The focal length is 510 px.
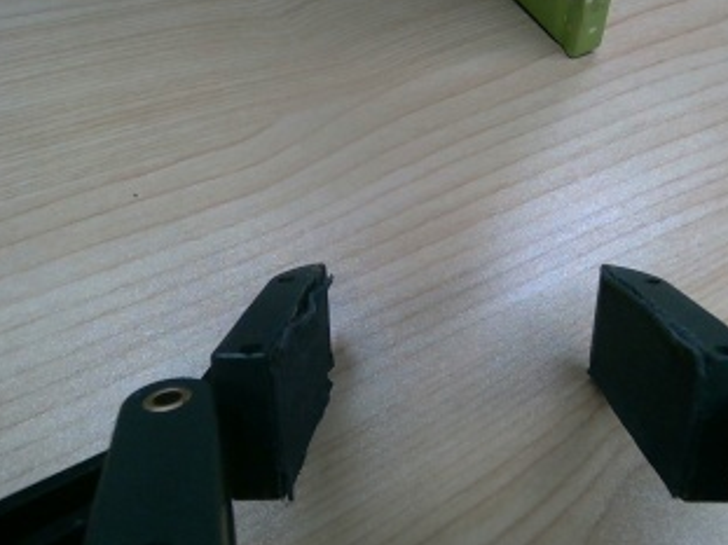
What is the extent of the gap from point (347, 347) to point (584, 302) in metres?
0.054

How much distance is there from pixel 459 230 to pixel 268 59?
85 millimetres

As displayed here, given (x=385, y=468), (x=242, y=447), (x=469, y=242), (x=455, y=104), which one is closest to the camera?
(x=242, y=447)

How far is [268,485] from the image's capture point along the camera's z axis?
0.220 feet

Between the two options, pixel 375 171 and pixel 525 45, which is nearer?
pixel 375 171

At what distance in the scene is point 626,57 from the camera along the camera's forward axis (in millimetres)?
154

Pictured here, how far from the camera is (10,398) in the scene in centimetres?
11.0

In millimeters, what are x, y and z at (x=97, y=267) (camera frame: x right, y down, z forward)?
(-62, -1, 125)

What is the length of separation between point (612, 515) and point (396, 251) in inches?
2.79

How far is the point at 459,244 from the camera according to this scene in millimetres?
122

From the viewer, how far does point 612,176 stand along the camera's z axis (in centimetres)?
13.0

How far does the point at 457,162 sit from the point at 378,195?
2.4 centimetres

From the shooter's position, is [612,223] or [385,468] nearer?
[385,468]

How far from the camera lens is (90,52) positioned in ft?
0.546

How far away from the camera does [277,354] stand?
0.217 ft

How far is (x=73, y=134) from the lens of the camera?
148 millimetres

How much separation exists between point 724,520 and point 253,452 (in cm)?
8.4

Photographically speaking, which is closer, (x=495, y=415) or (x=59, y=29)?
(x=495, y=415)

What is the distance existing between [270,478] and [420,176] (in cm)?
8.9

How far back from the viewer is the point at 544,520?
9.0 centimetres

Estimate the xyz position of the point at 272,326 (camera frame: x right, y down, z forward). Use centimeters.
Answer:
(-1.2, 0.7, 7.1)

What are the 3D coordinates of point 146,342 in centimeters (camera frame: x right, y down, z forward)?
(-4.6, 1.5, 11.4)

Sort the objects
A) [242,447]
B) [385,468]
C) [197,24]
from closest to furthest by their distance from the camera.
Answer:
[242,447]
[385,468]
[197,24]
